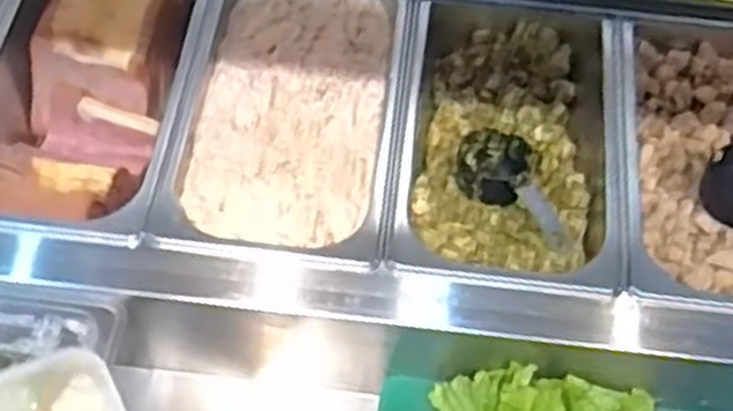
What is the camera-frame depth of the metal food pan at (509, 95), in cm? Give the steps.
Edge pixels: (506, 11), (506, 276)
Physical size across the line of sight ≈ 22.2 cm
Size in pixels = 276 - 11 = 265 px
Focal length ≈ 930 px
Depth = focal length · physical size / size in pixels = 930 · 22.2 / 265 = 77.9 cm
